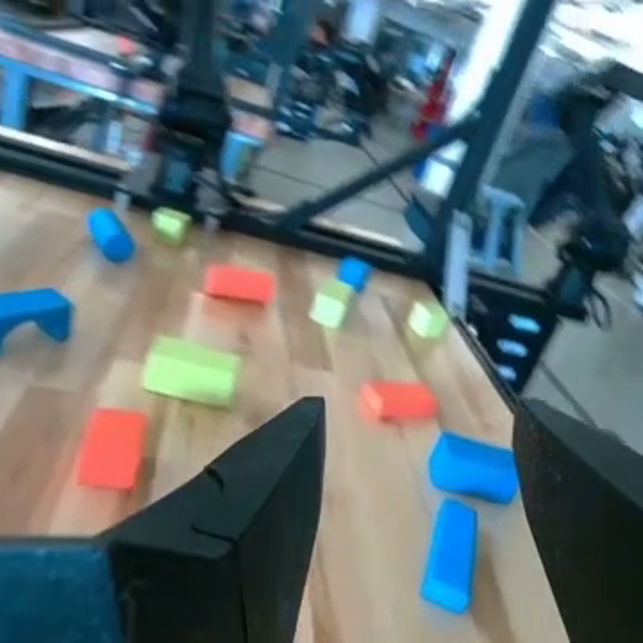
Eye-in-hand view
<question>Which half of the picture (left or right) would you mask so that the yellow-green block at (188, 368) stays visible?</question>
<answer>Right.</answer>
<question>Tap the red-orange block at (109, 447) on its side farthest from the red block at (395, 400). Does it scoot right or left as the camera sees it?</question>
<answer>Right.</answer>
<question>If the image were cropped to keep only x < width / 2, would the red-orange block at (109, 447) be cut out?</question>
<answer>No.</answer>
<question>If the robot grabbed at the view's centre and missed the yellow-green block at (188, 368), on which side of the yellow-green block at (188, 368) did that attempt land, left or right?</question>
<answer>Right.</answer>
